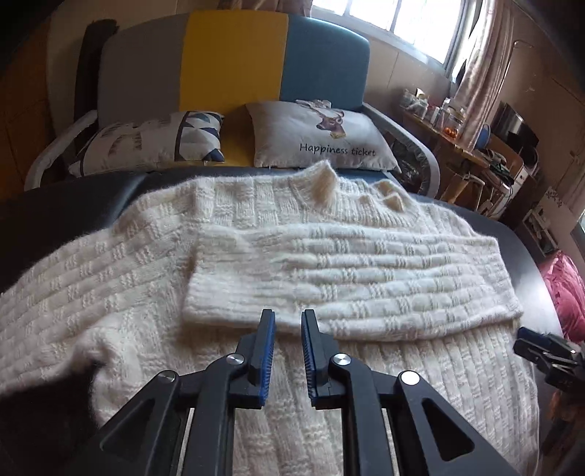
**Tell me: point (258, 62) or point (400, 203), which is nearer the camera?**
point (400, 203)

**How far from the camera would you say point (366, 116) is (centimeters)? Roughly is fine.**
approximately 76 cm

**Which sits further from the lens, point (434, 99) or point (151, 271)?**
point (434, 99)

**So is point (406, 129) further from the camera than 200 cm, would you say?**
nope

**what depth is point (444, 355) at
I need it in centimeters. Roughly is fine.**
approximately 14 cm

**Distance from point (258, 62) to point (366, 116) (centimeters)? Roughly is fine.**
approximately 48 cm

